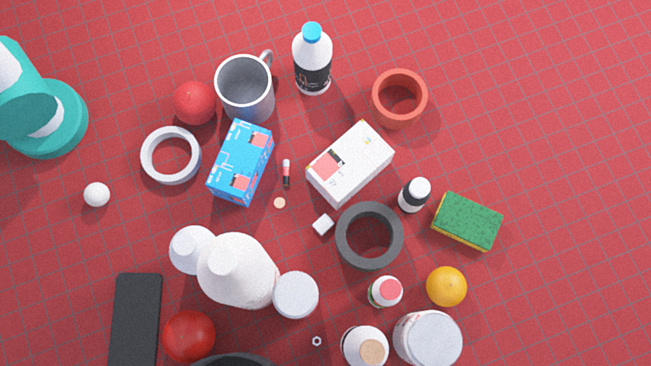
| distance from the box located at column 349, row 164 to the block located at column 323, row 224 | 11.0 cm |
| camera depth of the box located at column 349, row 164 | 89.5 cm |
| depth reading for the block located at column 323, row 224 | 92.0 cm |
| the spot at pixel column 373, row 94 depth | 94.1 cm |
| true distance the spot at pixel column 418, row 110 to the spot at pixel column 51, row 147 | 61.7 cm |
